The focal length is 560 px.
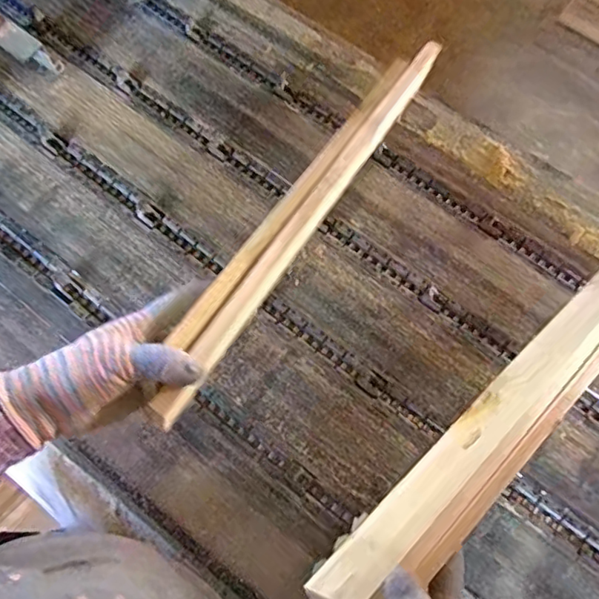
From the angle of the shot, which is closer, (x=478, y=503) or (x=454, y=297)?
(x=478, y=503)

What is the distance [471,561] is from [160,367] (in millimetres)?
354

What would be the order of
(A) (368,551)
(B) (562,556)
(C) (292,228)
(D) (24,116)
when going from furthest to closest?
1. (D) (24,116)
2. (B) (562,556)
3. (C) (292,228)
4. (A) (368,551)

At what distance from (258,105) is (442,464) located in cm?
52.2

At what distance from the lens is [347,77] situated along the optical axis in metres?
0.768

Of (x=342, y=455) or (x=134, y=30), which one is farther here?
(x=134, y=30)

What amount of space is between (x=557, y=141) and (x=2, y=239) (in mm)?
1799

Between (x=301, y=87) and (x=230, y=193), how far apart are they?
0.639 ft

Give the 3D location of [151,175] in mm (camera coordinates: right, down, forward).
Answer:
(-179, -150, 676)

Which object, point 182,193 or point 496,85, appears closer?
point 182,193

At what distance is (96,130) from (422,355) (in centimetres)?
48.2

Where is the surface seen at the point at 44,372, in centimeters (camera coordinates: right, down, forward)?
(-17.1, 4.9, 37.4)

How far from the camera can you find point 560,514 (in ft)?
1.791

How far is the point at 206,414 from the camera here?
55.7 centimetres

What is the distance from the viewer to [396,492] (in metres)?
0.435

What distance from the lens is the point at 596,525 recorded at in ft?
1.784

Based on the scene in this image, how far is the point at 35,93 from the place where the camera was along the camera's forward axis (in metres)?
0.716

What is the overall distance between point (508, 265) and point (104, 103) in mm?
540

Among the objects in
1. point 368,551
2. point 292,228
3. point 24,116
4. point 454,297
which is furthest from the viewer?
point 24,116

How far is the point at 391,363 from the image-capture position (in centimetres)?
59.6

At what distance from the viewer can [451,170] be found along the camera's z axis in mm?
713

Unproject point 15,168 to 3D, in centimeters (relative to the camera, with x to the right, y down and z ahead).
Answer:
(-34.0, -15.6, 66.9)

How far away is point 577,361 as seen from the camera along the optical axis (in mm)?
489
